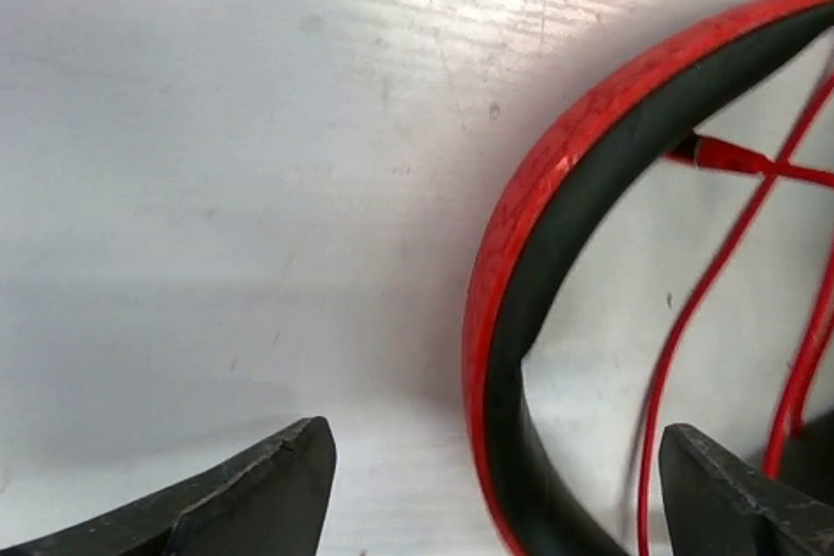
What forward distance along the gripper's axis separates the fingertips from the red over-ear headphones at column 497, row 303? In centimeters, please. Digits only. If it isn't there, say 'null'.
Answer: 0.8
